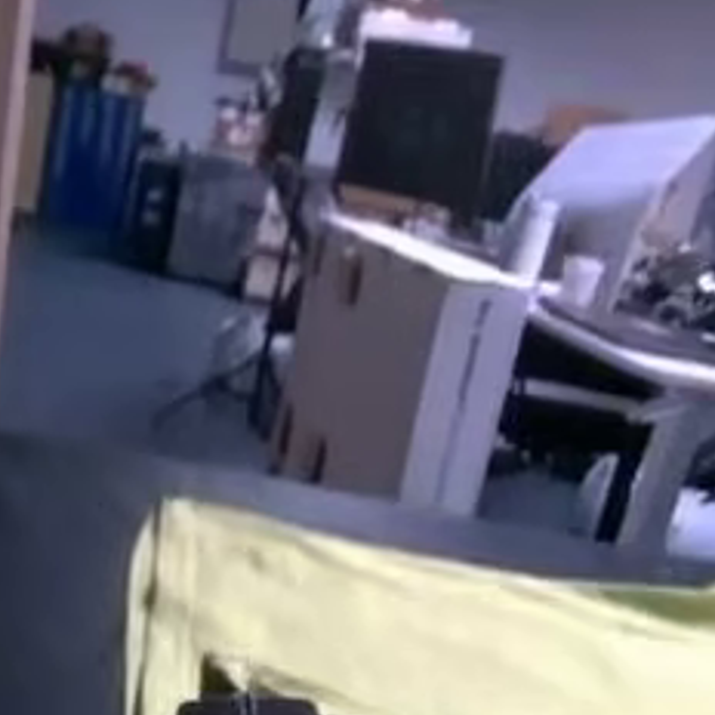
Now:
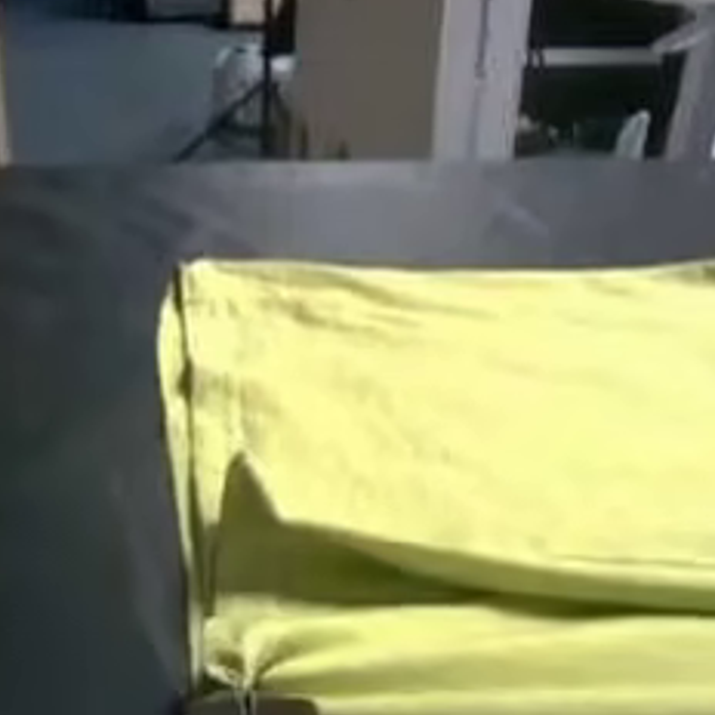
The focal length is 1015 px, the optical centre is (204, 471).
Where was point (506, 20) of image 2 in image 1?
[491, 363]
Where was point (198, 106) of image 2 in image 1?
[196, 365]
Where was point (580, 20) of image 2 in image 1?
[562, 362]
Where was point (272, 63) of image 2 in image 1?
[274, 339]
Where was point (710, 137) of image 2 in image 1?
[673, 495]
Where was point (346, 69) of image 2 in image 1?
[338, 372]
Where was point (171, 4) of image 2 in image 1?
[191, 266]
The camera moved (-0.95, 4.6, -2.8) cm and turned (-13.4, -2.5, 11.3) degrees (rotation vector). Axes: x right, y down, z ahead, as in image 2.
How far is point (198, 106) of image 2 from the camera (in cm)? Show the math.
In image 1: (196, 365)
Lens distortion: small
With the camera's turn undone = (196, 365) rotated by (13.4, 2.5, -11.3) degrees = (195, 115)
Shift in y = 115 − 106 = 9 px, too small to triangulate
Estimated depth ≈ 425.0 cm
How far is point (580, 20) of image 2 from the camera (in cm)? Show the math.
In image 1: (562, 362)
Lens distortion: small
With the camera's turn undone = (562, 362) rotated by (13.4, 2.5, -11.3) degrees = (582, 28)
Shift in y = 28 − 20 = 8 px, too small to triangulate
Estimated depth ≈ 377.4 cm
